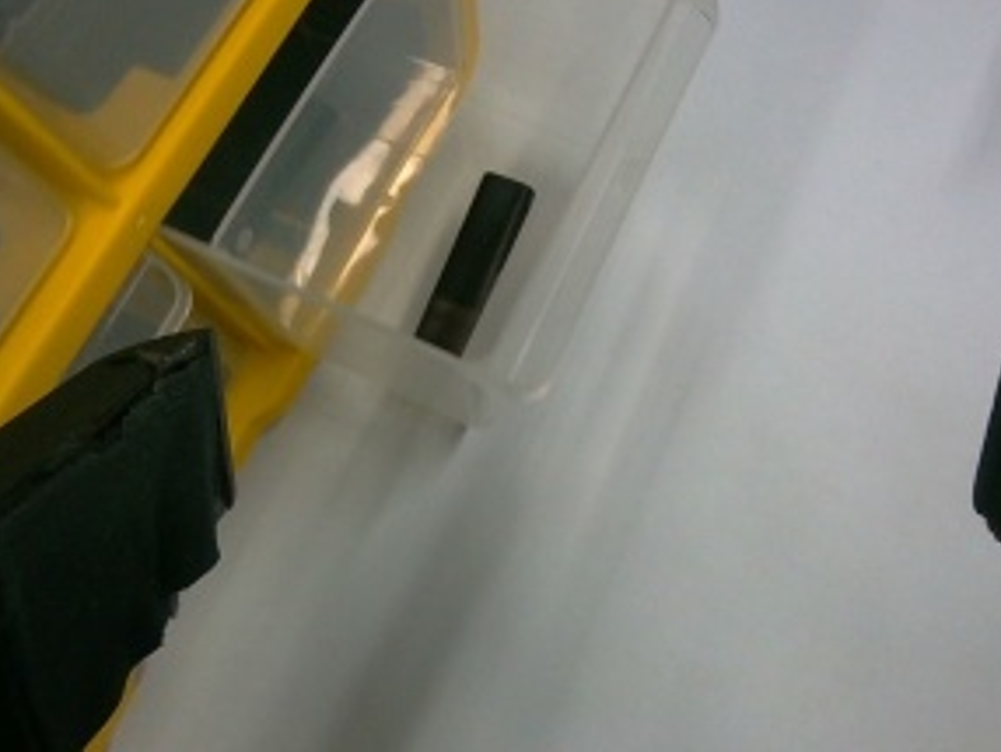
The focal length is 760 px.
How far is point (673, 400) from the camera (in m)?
0.260
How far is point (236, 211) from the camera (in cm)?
16.9
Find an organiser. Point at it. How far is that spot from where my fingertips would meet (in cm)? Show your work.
Where the fingertips would meet: pixel (597, 383), depth ≈ 11.4 cm
Organiser: pixel (596, 15), depth ≈ 21.9 cm
Forward = object depth − fingertip depth = 21.9 − 11.4 = 10.5 cm
Right of the fingertips ≈ 0.9 cm
Down from the fingertips ≈ -9.9 cm
Distance = √(forward² + right² + down²) = √(10.5² + 0.9² + (-9.9)²) = 14.5 cm
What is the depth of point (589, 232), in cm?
16.8
